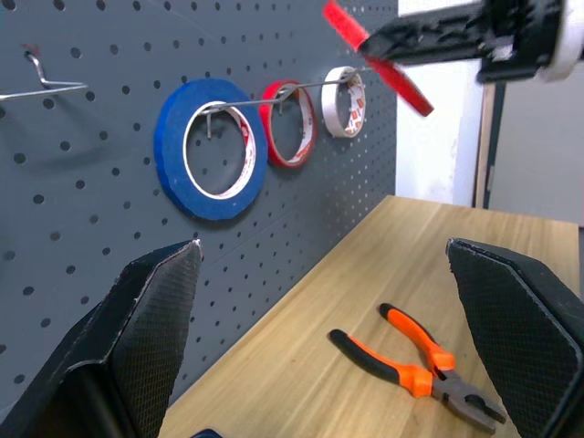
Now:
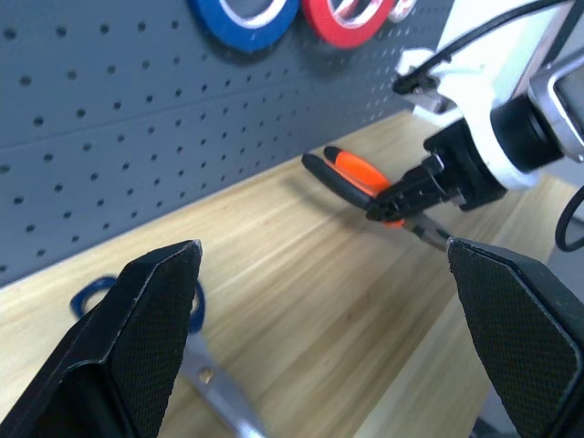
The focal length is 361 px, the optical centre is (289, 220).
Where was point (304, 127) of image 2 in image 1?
[301, 250]
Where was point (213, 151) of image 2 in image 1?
[224, 305]
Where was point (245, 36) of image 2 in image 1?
[228, 206]
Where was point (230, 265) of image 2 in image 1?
[269, 423]
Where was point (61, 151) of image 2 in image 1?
hidden
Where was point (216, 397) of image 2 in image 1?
out of view
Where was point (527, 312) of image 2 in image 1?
on the gripper
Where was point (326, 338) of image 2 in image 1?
out of view
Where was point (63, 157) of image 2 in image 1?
hidden
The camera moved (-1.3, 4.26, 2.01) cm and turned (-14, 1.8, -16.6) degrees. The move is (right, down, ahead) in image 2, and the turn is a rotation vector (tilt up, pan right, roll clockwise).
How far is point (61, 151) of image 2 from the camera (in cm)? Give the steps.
Match in image 1: hidden, so can't triangulate
Depth by eye ≈ 24.6 cm
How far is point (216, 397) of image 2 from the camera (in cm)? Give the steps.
Match in image 1: out of view, so can't triangulate
Depth by eye ≈ 22.3 cm
